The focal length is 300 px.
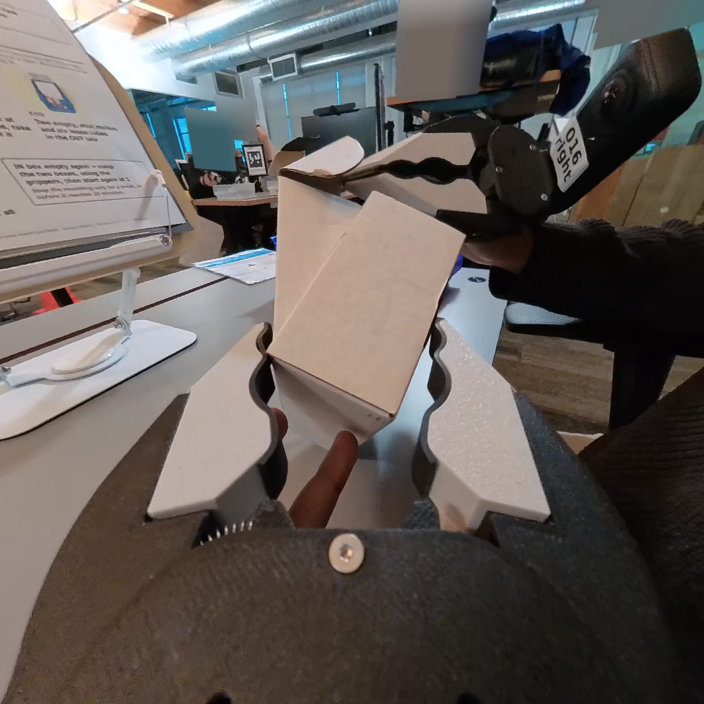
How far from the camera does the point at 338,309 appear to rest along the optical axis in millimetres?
117

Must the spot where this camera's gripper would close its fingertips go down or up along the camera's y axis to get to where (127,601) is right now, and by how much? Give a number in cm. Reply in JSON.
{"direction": "down", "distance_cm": 5.5}

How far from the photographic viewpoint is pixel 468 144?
21.2 cm

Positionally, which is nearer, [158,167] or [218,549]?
[218,549]

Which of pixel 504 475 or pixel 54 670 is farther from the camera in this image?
pixel 504 475

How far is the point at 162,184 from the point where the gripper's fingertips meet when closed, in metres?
0.354

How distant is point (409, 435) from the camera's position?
0.259m

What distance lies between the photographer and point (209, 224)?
2.548 metres

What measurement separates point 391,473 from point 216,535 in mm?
185

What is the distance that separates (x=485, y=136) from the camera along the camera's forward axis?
0.217 meters

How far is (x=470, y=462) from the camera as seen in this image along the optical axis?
70 mm

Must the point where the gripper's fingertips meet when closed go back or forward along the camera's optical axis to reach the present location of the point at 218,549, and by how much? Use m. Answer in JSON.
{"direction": "back", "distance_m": 0.102}

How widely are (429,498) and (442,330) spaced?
6.9 cm

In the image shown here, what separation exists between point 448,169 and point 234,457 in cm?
23.2

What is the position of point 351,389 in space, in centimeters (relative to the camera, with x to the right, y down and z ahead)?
(0.0, 1.4, 10.5)

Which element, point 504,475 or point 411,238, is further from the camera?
point 411,238

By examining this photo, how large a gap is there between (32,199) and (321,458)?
344 millimetres

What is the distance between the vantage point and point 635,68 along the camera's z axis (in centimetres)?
15.2

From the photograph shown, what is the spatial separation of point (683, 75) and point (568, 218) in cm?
359.0

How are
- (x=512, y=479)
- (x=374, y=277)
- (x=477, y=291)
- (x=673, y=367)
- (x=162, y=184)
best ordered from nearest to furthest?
(x=512, y=479), (x=374, y=277), (x=162, y=184), (x=477, y=291), (x=673, y=367)

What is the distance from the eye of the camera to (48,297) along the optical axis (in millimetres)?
2449

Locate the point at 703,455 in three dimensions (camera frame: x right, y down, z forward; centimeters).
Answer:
(21.8, 6.4, 18.3)

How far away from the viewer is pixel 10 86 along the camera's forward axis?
26.9 centimetres

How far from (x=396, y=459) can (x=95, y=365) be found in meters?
0.381

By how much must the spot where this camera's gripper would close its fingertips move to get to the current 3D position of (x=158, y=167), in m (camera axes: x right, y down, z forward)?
(-0.239, -0.214, 0.213)

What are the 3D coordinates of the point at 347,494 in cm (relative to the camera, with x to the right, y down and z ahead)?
(-0.3, 10.3, 21.4)

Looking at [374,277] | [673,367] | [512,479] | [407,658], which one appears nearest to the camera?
[407,658]
